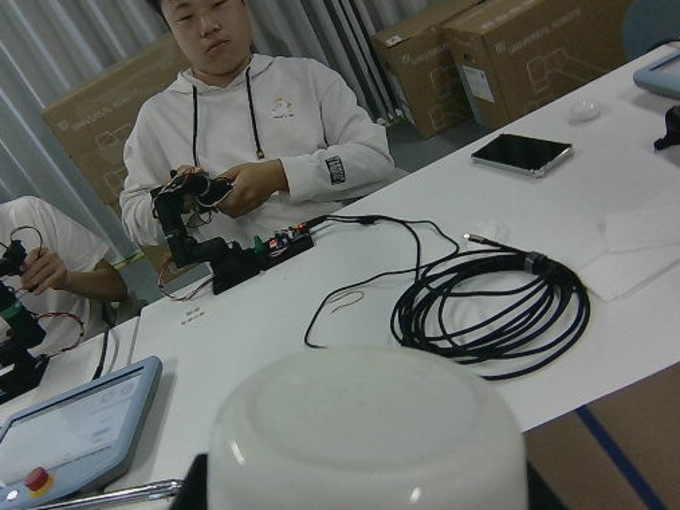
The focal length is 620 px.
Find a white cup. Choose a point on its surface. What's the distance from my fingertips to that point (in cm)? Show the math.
Where the fingertips would meet: pixel (357, 479), depth ≈ 16.0 cm
White cup: pixel (364, 462), depth ≈ 10.5 cm
Ahead = object depth − fingertip depth = 10.5 − 16.0 = -5.5 cm
Right of the fingertips ≈ -0.3 cm
Down from the fingertips ≈ -2.3 cm
Straight-line distance = √(ahead² + right² + down²) = √((-5.5)² + (-0.3)² + (-2.3)²) = 6.0 cm
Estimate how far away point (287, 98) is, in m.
1.377
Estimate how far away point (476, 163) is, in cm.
105.3
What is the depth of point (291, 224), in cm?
132.5
